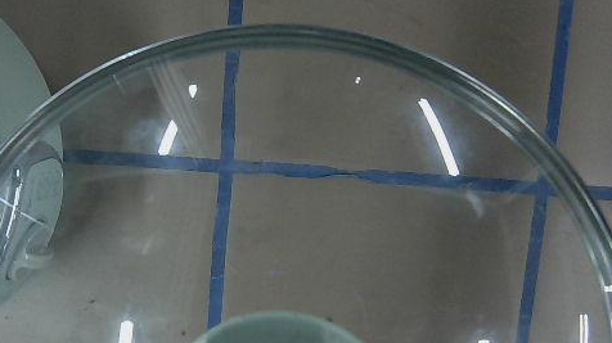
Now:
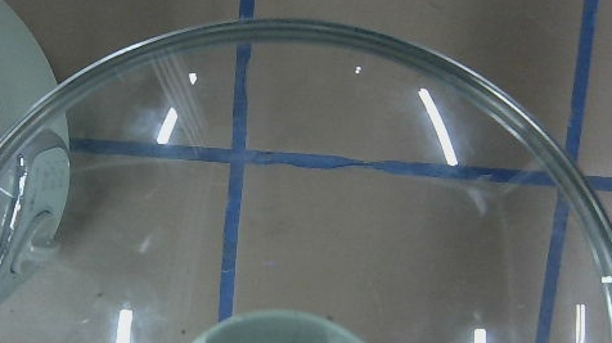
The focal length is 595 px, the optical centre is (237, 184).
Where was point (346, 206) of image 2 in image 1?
[332, 214]
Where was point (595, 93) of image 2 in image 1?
[571, 104]
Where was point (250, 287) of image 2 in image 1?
[239, 293]
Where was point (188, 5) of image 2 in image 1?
[178, 21]
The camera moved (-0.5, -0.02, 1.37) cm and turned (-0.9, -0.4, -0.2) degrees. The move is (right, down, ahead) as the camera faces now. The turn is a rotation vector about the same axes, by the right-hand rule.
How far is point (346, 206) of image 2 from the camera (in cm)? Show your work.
In image 1: (332, 214)
Lens distortion: small
Without the rotation = (332, 214) rotated by (0.9, 0.4, 0.2) degrees = (336, 205)
Shift in x = 336 − 346 = -10 px
Pixels from centre = 336 − 237 = 99 px
Depth = (focal length × move right − pixels from centre × move ahead) ÷ shift = (595 × (-0.5) − 99 × 1.37) ÷ (-10) = (-297.5 − 135.63) ÷ (-10) = -433.13 ÷ (-10) = 43.3 cm
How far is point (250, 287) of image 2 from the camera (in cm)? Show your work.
In image 1: (239, 293)
Lens distortion: small
Without the rotation = (239, 293) rotated by (0.9, 0.4, 0.2) degrees = (243, 283)
Shift in x = 243 − 250 = -7 px, too small to triangulate
Estimated depth ≈ 43.4 cm
